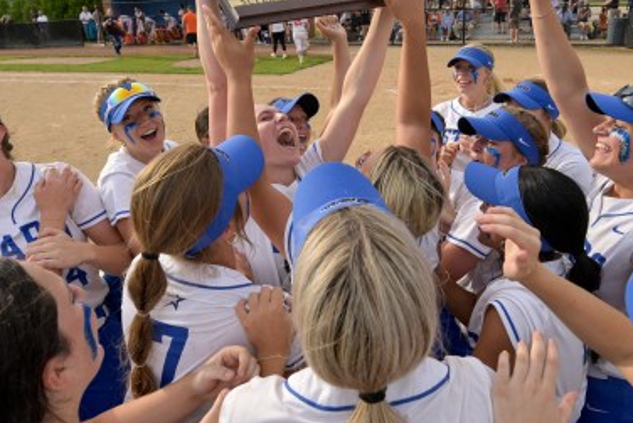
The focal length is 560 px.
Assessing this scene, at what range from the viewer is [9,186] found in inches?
106

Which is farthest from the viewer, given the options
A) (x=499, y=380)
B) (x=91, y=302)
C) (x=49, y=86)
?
(x=49, y=86)

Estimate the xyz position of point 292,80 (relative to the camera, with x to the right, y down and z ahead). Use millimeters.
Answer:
(-657, -3397, 14502)

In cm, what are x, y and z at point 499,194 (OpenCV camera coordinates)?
(66, -6, 216)

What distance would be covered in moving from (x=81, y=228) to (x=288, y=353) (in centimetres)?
157

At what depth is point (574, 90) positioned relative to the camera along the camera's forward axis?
3.12 m

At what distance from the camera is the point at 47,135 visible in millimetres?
10007

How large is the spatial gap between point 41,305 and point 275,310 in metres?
0.80

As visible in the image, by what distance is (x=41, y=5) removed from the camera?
32.6 meters

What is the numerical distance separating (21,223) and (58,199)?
21 centimetres

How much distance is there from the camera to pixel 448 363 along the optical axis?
4.82 ft

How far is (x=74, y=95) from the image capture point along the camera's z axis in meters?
13.8

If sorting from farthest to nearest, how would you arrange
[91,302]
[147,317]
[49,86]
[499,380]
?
1. [49,86]
2. [91,302]
3. [147,317]
4. [499,380]

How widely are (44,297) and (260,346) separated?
0.78 m

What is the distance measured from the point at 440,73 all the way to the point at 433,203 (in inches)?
508

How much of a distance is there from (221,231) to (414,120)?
1465 millimetres

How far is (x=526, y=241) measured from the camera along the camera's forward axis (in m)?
1.63

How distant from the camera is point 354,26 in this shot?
828 inches

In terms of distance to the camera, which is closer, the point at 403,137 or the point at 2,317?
the point at 2,317

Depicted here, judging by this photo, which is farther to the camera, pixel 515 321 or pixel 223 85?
pixel 223 85

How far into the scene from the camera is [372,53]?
311 cm

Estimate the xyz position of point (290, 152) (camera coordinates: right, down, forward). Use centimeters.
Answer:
(-15, -33, 314)

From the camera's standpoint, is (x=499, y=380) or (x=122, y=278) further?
(x=122, y=278)
